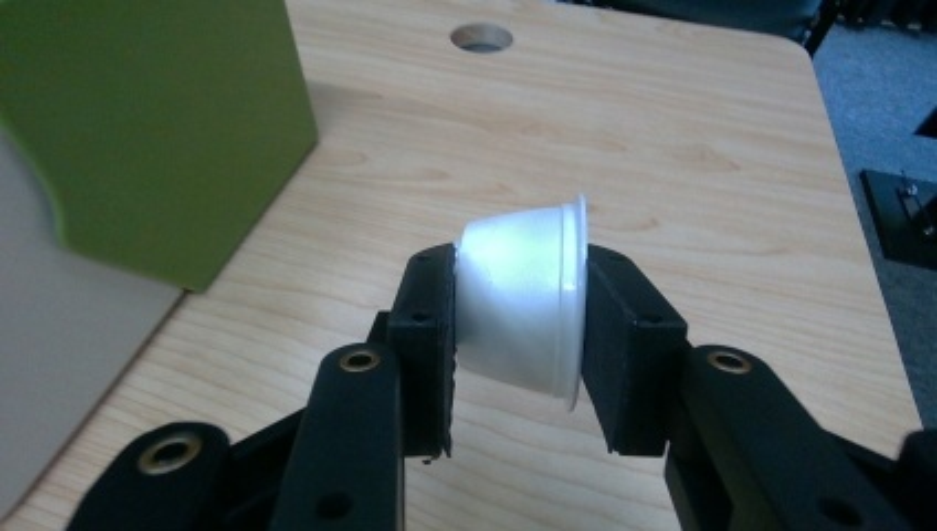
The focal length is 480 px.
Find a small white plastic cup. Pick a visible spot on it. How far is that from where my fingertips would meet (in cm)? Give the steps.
Where the fingertips would meet: pixel (505, 293), depth ~ 11.2 cm
Small white plastic cup: pixel (522, 248), depth ~ 9.6 cm
Forward = object depth - fingertip depth = 9.6 - 11.2 = -1.6 cm
Right of the fingertips ~ 0.2 cm
Down from the fingertips ~ -1.0 cm
Total distance = sqrt(forward**2 + right**2 + down**2) = sqrt((-1.6)**2 + 0.2**2 + (-1.0)**2) = 1.9 cm
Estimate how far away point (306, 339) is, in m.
0.207
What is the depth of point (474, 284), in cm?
9.7
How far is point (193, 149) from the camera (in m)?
0.192
